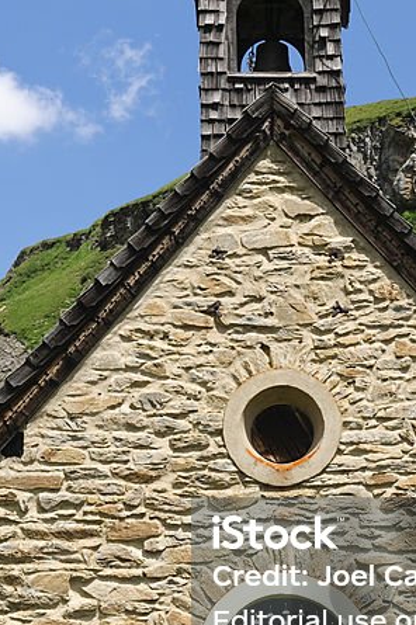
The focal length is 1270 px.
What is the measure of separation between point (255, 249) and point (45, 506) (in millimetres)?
2939

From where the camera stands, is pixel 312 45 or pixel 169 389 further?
pixel 312 45

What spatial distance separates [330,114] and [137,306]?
3.31 meters

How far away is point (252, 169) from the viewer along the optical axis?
38.7ft

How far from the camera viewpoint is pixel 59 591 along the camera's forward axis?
1050cm

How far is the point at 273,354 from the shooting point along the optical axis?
11130 mm

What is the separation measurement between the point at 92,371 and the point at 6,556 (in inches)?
68.3

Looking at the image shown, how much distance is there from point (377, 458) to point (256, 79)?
4594mm

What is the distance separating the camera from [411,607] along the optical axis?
1035 centimetres

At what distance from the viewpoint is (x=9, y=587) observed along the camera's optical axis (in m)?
10.5

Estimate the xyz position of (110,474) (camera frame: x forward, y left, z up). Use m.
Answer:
(10.81, 0.82, -1.37)

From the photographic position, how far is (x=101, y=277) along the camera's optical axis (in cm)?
1117

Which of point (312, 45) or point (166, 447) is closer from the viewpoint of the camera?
point (166, 447)

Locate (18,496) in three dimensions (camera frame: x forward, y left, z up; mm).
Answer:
(10798, 1588, -1553)

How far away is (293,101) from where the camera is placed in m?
12.7

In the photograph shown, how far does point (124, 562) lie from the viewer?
10.5m

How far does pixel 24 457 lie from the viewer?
35.8ft

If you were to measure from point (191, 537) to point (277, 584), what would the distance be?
2.67 feet

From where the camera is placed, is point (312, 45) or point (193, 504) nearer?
point (193, 504)

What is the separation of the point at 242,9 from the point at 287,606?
6.99 metres

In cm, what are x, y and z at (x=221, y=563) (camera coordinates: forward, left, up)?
(1046, -11, -208)
